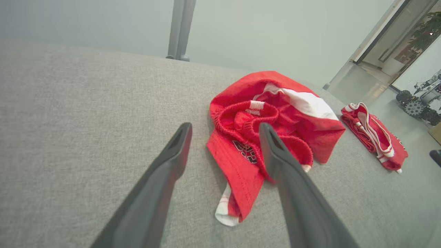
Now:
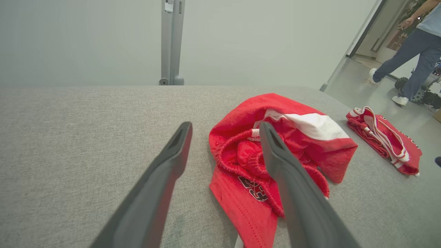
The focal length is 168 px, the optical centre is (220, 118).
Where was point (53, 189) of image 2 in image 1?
[64, 126]
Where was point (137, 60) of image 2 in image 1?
[147, 33]
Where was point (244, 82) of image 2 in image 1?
[248, 71]
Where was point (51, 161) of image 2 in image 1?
[63, 103]
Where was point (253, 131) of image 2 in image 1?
[251, 102]
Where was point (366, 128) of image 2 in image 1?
[358, 123]
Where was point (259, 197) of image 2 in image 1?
[250, 160]
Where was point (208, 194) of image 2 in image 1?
[204, 151]
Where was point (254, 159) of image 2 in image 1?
[249, 123]
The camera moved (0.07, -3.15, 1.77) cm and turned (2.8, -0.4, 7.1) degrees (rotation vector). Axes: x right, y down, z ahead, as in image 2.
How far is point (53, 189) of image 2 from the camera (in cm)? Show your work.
Same point in image 1: (64, 126)
Lens distortion: too large to triangulate
Estimated depth ≈ 15.4 cm
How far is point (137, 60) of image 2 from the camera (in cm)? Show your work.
Same point in image 1: (147, 33)
Lens distortion: small
Without the rotation = (147, 33) rotated by (-2.8, 0.4, -7.1) degrees = (141, 53)
Shift in y = 53 - 60 = -7 px, too small to triangulate
Estimated depth ≈ 57.7 cm
